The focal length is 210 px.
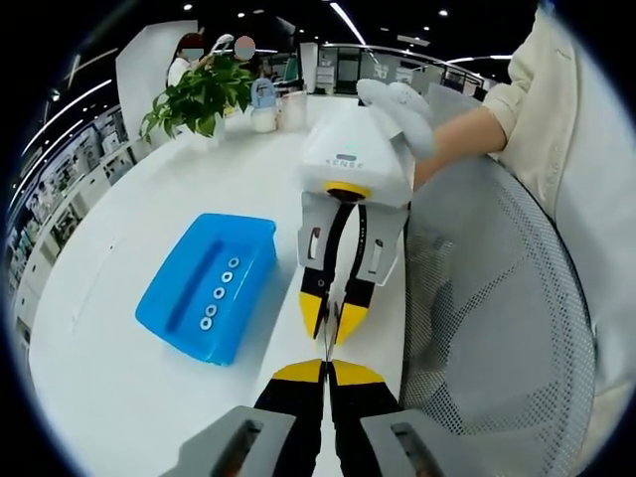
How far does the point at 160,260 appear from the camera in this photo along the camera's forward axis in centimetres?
25.4

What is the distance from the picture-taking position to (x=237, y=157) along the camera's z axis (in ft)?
1.565

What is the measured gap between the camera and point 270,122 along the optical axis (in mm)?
571

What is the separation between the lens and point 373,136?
3.49 inches

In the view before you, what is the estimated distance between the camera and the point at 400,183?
9.8cm

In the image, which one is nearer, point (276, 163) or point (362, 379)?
point (362, 379)

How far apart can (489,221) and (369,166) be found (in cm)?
20.2

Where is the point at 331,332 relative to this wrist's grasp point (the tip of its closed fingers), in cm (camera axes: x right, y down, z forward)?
(-0.3, 1.6, 8.7)

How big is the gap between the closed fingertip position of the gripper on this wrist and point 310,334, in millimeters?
69

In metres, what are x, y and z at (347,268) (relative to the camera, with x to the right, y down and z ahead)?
(0.020, 0.013, 0.255)

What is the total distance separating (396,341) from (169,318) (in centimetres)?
25.7

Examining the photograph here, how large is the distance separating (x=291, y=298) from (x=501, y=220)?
10.24 inches

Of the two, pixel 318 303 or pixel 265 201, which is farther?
pixel 265 201

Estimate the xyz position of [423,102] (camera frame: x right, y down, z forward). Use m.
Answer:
(0.048, -0.079, 0.078)

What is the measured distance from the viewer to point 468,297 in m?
0.202

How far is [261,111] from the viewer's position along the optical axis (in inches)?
21.06

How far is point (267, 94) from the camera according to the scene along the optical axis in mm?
510

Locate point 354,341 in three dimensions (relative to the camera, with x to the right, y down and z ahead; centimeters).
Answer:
(2.4, 8.3, 19.8)

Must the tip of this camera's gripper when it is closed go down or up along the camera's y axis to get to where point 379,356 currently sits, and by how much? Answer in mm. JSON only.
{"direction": "down", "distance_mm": 38}

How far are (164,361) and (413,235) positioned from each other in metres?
0.373

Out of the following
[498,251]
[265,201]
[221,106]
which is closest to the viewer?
[498,251]

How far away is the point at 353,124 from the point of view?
0.090 m

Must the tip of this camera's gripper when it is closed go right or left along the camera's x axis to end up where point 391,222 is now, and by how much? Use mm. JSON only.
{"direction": "right", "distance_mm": 42}

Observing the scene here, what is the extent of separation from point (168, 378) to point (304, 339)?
17.0 cm

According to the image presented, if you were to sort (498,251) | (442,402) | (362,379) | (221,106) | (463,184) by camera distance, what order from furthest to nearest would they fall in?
(221,106) > (463,184) > (498,251) > (442,402) > (362,379)

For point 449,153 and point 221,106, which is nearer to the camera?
point 449,153

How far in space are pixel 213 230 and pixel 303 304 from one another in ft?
0.582
